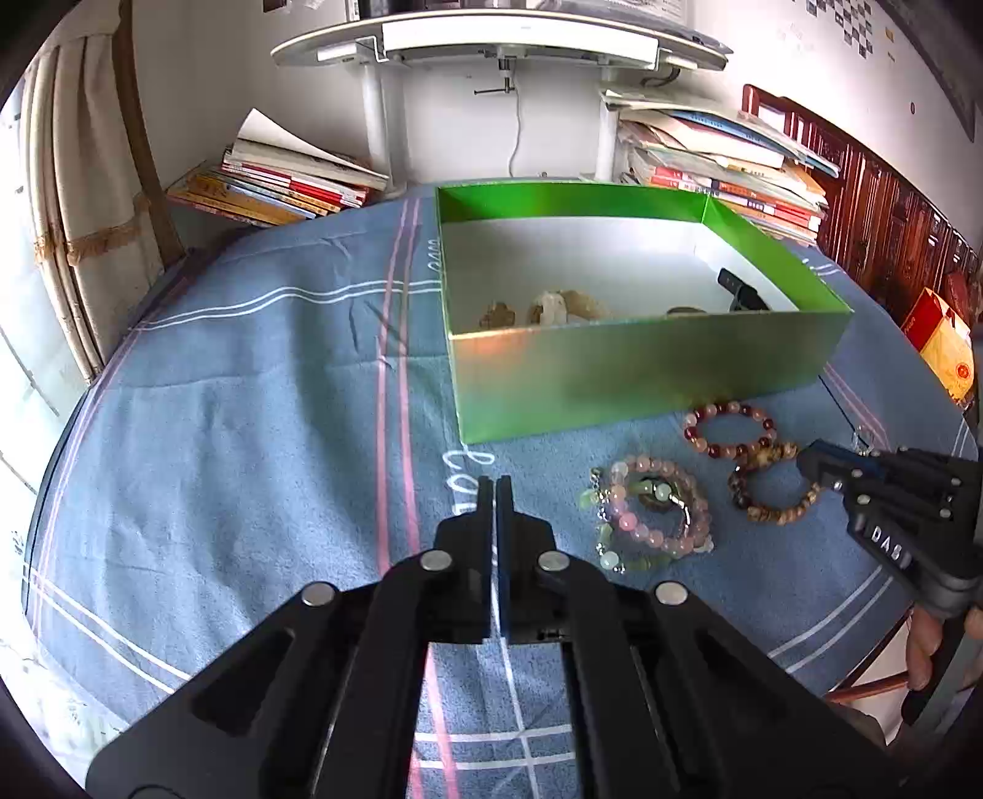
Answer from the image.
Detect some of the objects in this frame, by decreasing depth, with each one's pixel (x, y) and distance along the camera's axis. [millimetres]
1. book: [273, 191], 382 mm
2. book: [201, 184], 346 mm
3. book: [281, 160], 332 mm
4. book: [692, 136], 311 mm
5. book: [671, 98], 302 mm
6. green box: [706, 306], 281 mm
7. black plastic object: [746, 297], 269 mm
8. red bead bracelet: [693, 418], 199 mm
9. brown wooden bead bracelet: [741, 496], 161 mm

